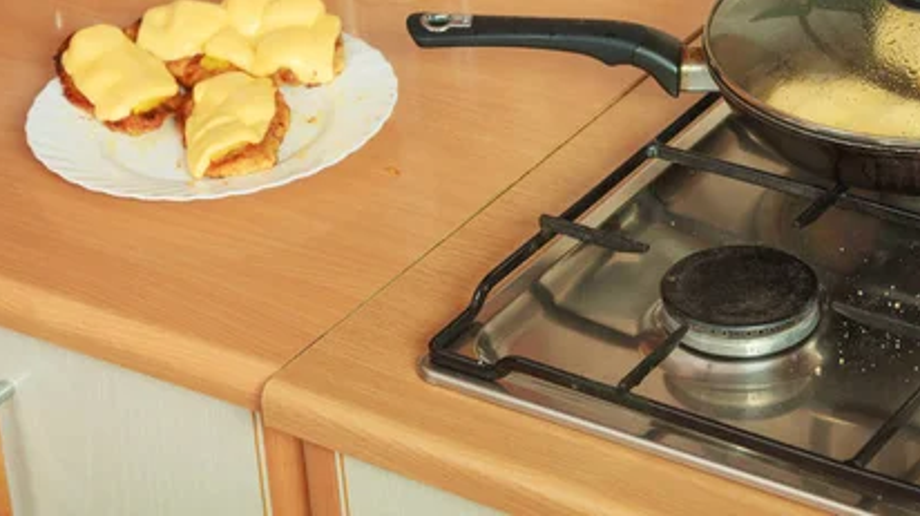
Tell me the distance from the viewpoint to the white ceramic plate at [166, 153]. [metres] Use a full sentence. -> The white ceramic plate at [166, 153] appears at a camera distance of 2.10m.
Depth of the black frying pan from the viewer (metres)? Use a full sentence. -> In camera coordinates, the black frying pan has a depth of 1.92m.
how far is it the white ceramic plate at [166, 153] to the black frying pan at [825, 141]
[metres] Use a full sentence. -> The vector from the white ceramic plate at [166, 153] to the black frying pan at [825, 141] has a length of 0.46m.
Find out if the point at [94, 175] is farther than 1m from the camera -> Yes.
Tell me if the point at [202, 255] is nearer to the camera than 3.6m. -> Yes.
Camera-to-point at [916, 237] range (metres)? Use a full sentence. -> The estimated depth of the point at [916, 237] from the camera is 1.97m.
If I'm looking through this camera, how far away is the point at [376, 135] (metres)? Use a full sentence. -> In this image, the depth of the point at [376, 135] is roughly 2.12m.
